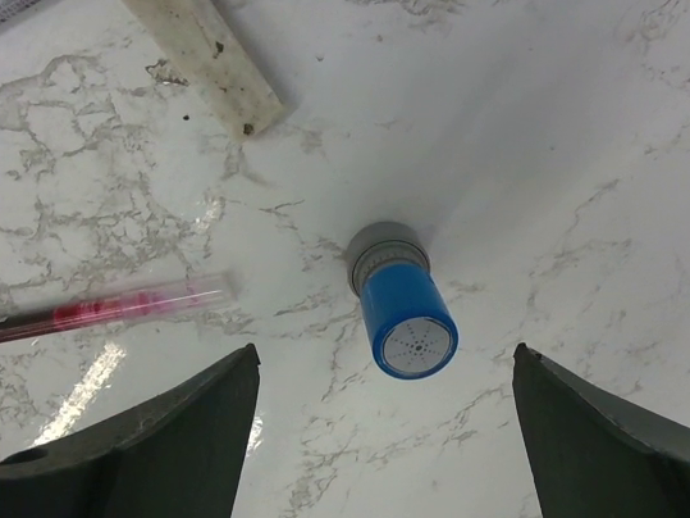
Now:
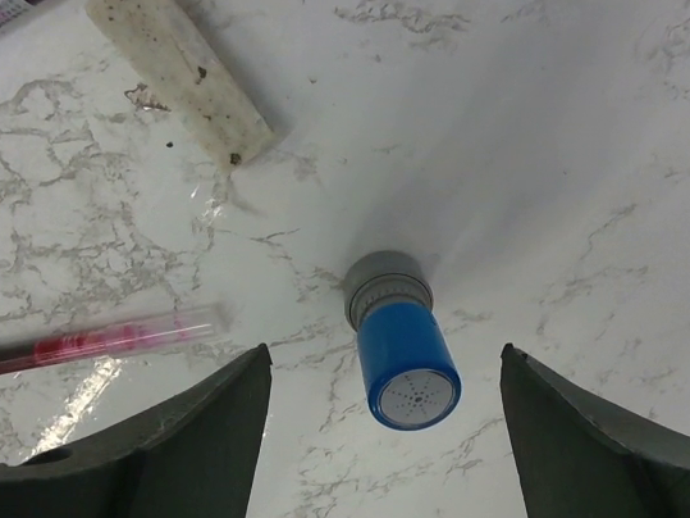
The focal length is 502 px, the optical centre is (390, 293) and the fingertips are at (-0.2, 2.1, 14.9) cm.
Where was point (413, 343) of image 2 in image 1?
[413, 296]
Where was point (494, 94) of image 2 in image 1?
[486, 73]
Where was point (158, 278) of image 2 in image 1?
[171, 247]
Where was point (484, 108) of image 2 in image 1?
[477, 86]
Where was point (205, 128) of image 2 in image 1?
[221, 100]
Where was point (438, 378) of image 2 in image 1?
[437, 327]
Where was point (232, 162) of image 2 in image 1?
[245, 132]
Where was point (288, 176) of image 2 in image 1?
[296, 148]
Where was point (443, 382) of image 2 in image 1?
[441, 331]
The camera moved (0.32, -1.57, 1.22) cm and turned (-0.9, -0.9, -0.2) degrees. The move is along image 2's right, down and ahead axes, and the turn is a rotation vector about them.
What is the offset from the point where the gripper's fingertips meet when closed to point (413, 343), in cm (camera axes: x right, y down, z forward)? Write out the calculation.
Match in image 1: (413, 296)
Lens distortion: small
Without the rotation = (413, 296) rotated by (0.9, 0.9, 0.2) degrees = (421, 288)
Shift in y = 288 - 343 = -55 px
Pixels from centre = 288 - 293 = -5 px
Depth = (focal length × move down - pixels from centre × move ahead) / shift = (502 × (-1.57) - (-5) × 1.22) / (-55) = (-788.14 - (-6.1)) / (-55) = -782.04 / (-55) = 14.2 cm
Right of the camera = (x - centre x) × depth / focal length = (413 - 390) × 14.2 / 502 = 0.7 cm
Down from the camera = (y - centre y) × depth / focal length = (343 - 293) × 14.2 / 502 = 1.4 cm
From the fingertips = (right, down, depth) - fingertips = (0.7, 1.4, 14.2) - (-0.2, 2.1, 14.9) = (0.9, -0.7, -0.7) cm
Between the fingers? yes
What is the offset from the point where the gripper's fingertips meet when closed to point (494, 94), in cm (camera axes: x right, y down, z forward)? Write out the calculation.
Match in image 1: (486, 73)
Lens distortion: small
Without the rotation = (486, 73) rotated by (0.9, 0.9, 0.2) degrees = (496, 63)
Shift in y = 63 - 94 = -31 px
Pixels from centre = 63 - 293 = -230 px
Depth = (focal length × move down - pixels from centre × move ahead) / shift = (502 × (-1.57) - (-230) × 1.22) / (-31) = (-788.14 - (-280.6)) / (-31) = -507.54 / (-31) = 16.4 cm
Right of the camera = (x - centre x) × depth / focal length = (494 - 390) × 16.4 / 502 = 3.4 cm
Down from the camera = (y - centre y) × depth / focal length = (94 - 293) × 16.4 / 502 = -6.5 cm
From the fingertips = (right, down, depth) - fingertips = (3.4, -6.5, 16.4) - (-0.2, 2.1, 14.9) = (3.6, -8.6, 1.5) cm
Between the fingers? no
